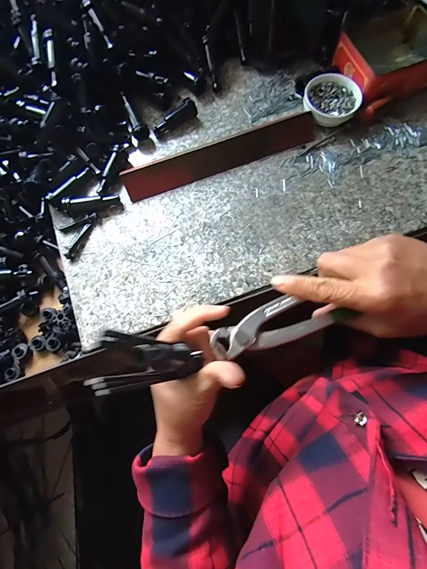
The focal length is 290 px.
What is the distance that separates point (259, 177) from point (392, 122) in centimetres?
20.3

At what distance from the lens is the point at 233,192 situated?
0.38 metres

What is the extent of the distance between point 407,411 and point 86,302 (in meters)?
0.33

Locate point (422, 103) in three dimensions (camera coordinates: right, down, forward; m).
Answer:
(0.298, -0.258, 0.412)

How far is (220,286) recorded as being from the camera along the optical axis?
1.122 feet

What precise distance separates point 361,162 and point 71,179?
0.38 metres

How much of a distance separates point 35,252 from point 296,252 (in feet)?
1.07

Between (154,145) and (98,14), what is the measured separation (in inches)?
6.88

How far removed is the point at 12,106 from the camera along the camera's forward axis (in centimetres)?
36.9

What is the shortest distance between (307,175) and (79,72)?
0.32m

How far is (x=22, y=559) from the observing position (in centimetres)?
94.2

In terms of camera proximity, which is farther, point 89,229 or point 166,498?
point 89,229

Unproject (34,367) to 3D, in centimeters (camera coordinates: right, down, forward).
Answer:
(-21.2, 9.8, 34.3)

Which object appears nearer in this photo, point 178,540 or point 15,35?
point 178,540

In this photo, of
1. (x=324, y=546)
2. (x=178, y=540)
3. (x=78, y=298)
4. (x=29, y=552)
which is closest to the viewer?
(x=324, y=546)

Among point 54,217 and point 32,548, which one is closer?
point 54,217

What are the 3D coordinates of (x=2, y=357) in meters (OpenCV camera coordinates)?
(-0.243, 0.084, 0.334)

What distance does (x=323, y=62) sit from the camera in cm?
44.1

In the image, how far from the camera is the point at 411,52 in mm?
428

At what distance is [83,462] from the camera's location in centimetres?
102.6

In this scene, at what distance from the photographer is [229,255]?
353mm

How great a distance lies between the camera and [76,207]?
35.7 centimetres

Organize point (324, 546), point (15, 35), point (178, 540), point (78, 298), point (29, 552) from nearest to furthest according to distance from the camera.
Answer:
point (324, 546)
point (178, 540)
point (78, 298)
point (15, 35)
point (29, 552)
